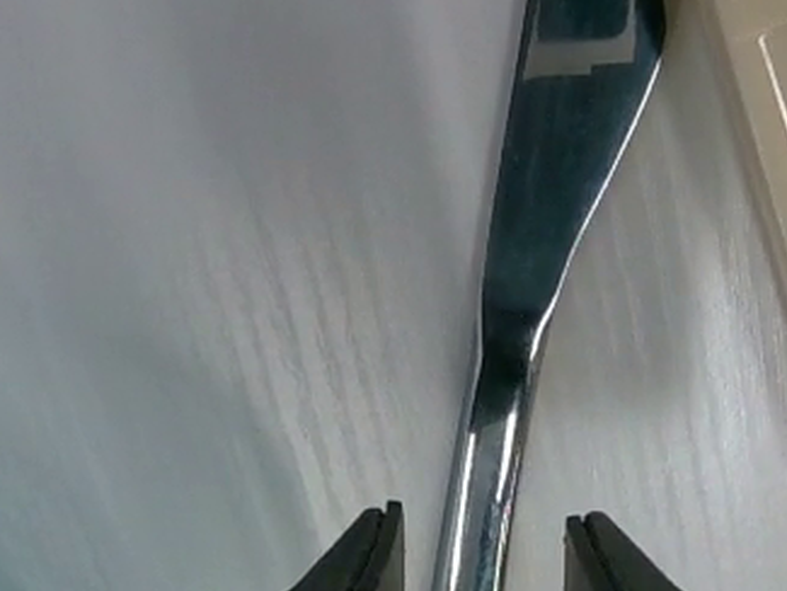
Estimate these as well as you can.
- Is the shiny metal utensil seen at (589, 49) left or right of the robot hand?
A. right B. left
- A.
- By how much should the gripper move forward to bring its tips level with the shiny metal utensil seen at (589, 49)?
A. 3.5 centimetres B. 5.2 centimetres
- B.
